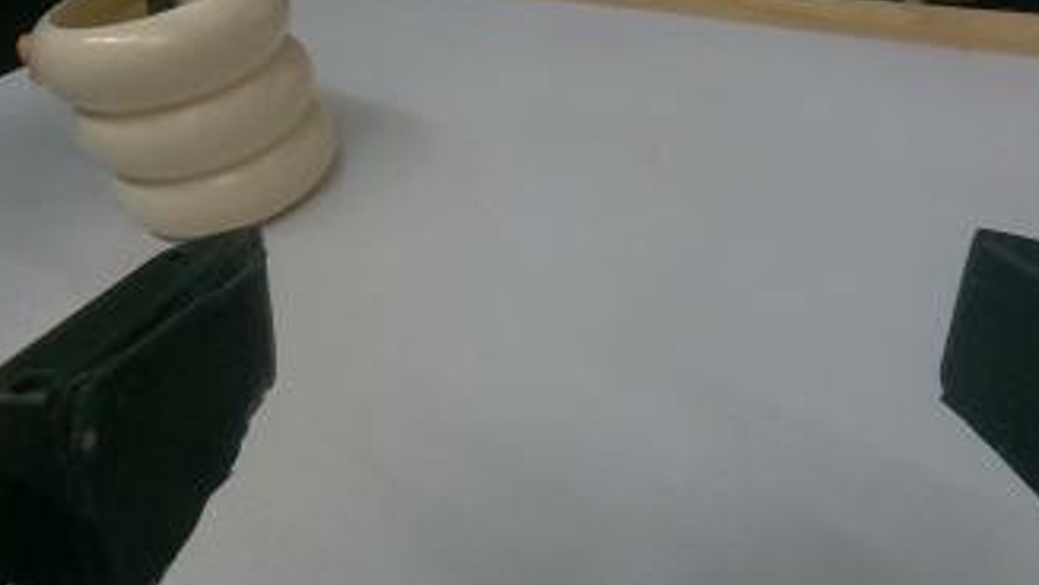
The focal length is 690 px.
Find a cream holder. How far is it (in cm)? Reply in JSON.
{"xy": [182, 81], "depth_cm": 26.2}
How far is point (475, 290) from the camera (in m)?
0.260
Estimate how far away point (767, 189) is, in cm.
28.1
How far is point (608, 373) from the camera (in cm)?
22.2
